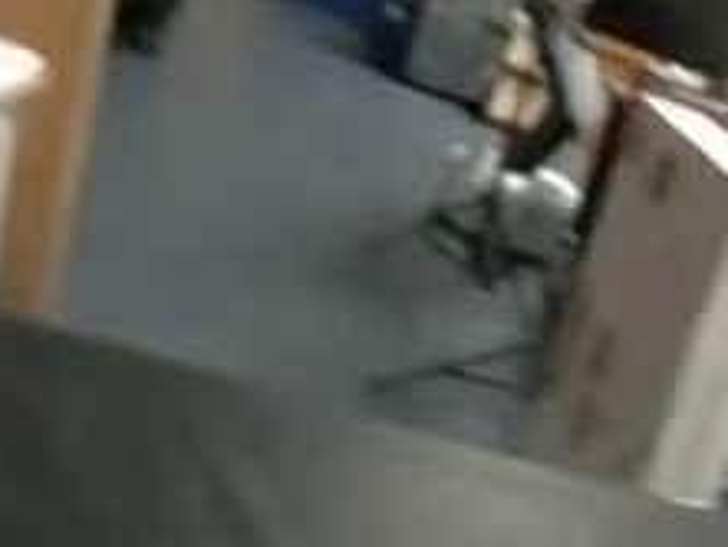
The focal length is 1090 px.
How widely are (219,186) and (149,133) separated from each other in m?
0.466

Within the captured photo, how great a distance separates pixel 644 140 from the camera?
1.810 m

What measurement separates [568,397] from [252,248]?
5.285 feet

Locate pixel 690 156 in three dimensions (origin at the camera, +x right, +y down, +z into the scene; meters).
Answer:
(0.471, -0.174, 1.543)

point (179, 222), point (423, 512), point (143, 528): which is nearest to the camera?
point (143, 528)

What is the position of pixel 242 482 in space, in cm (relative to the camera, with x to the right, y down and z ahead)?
(-5.6, 9.9, 53.2)

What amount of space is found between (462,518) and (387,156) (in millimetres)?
4339

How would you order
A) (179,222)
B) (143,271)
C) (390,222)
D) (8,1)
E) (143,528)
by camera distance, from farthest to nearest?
(390,222), (179,222), (143,271), (8,1), (143,528)

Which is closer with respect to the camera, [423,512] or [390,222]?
[423,512]

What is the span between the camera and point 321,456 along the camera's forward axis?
0.573 metres

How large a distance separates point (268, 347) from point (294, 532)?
223.0 centimetres

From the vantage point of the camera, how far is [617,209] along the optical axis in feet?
6.166

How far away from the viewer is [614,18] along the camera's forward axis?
2.264m

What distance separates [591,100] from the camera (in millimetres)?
3820

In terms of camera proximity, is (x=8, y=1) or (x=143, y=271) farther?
(x=143, y=271)

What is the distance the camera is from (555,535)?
0.558 m

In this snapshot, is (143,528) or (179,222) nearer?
(143,528)

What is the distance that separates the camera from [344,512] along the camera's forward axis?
531mm

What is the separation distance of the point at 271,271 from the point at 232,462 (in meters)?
2.671

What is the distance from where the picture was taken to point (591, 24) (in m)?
2.291

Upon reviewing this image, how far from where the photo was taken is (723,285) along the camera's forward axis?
1301 millimetres

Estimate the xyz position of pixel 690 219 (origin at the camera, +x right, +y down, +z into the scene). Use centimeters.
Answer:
(45.0, -8.0, 146.8)

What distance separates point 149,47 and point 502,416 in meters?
3.204
